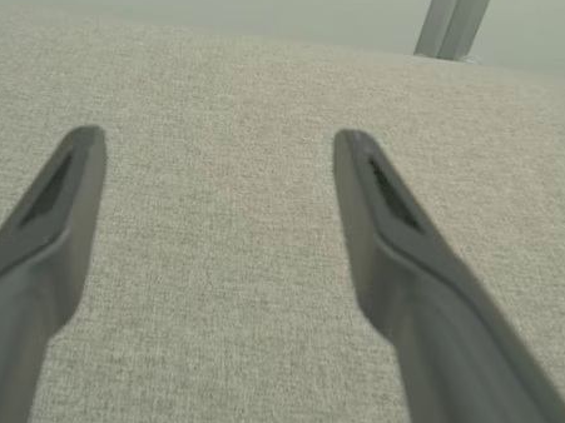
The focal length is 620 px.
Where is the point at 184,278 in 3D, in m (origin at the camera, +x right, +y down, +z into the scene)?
(-0.039, 0.026, 0.247)

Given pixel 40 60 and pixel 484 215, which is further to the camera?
pixel 40 60

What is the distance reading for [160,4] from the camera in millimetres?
717

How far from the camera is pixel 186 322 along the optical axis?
23.3cm

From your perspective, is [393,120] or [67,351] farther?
[393,120]

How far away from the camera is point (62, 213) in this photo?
0.081m

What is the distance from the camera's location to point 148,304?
235mm

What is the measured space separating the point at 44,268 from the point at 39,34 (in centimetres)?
35.8

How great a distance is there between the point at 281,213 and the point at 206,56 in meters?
0.164

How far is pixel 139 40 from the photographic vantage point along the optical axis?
0.405 meters

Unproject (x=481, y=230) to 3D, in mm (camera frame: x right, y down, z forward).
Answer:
(91, 8, 304)

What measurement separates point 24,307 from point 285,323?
17.5 centimetres

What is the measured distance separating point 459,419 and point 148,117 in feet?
0.911

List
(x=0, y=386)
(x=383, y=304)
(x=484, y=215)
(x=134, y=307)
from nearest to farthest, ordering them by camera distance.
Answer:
(x=0, y=386), (x=383, y=304), (x=134, y=307), (x=484, y=215)

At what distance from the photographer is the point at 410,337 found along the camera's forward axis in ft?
0.278

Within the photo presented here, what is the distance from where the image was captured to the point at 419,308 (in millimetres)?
83

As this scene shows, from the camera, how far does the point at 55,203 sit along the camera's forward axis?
0.084 metres

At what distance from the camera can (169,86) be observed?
353 mm

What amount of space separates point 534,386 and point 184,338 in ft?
0.553

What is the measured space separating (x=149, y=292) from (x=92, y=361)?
1.40 inches

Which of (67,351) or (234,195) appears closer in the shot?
(67,351)

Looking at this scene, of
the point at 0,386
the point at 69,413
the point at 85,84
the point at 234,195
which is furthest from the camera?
the point at 85,84

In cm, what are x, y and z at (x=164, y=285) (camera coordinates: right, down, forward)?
(-4.6, 2.9, 24.2)
